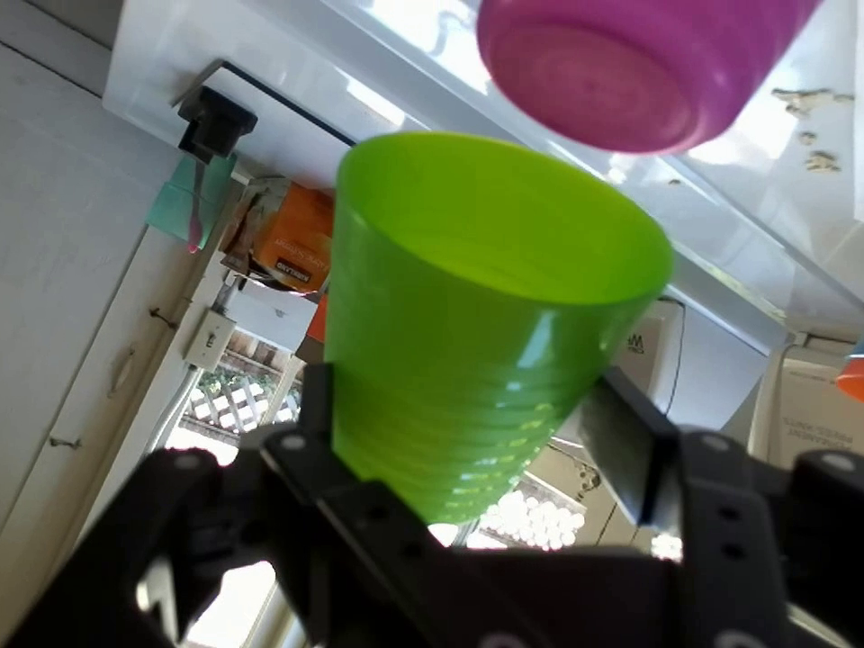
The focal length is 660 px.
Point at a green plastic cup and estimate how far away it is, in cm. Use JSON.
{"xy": [501, 262], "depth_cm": 18.1}
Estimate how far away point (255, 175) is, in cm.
100.2
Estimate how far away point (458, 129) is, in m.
0.474
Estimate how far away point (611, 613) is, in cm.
8.4
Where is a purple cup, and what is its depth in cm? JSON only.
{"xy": [634, 73], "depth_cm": 12.6}
